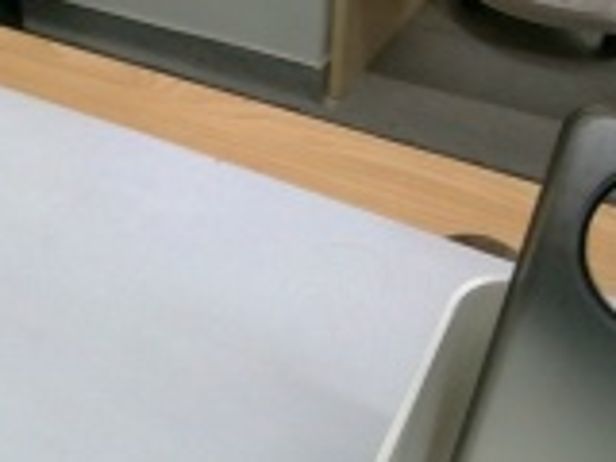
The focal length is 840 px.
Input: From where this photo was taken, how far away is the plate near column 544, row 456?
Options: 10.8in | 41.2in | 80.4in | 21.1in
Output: 10.8in
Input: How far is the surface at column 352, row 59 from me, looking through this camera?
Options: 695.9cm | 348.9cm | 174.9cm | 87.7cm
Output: 174.9cm
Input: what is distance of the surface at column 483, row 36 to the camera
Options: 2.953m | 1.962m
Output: 1.962m
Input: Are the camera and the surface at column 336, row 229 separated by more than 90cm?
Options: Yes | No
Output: No
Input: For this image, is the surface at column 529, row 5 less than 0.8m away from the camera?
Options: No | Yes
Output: No
